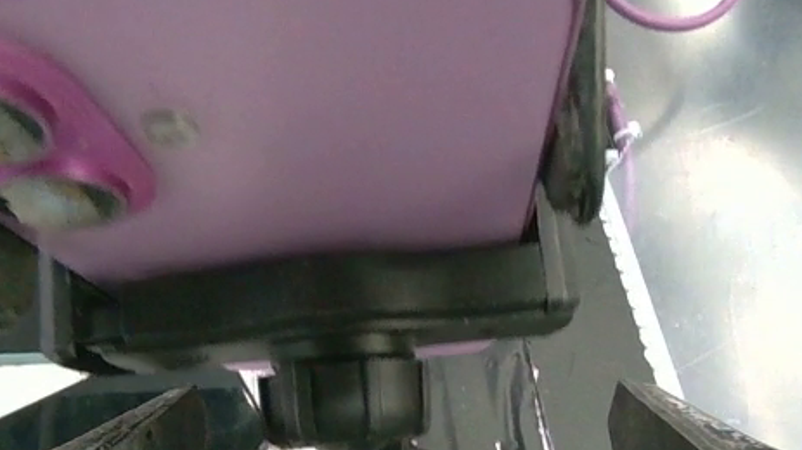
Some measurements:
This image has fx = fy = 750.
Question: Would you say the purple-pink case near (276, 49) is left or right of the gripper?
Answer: left

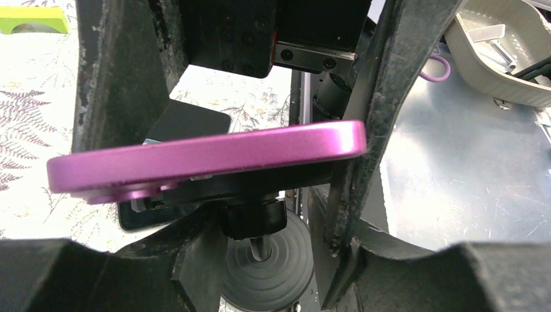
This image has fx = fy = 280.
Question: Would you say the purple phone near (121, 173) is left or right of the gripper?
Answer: left

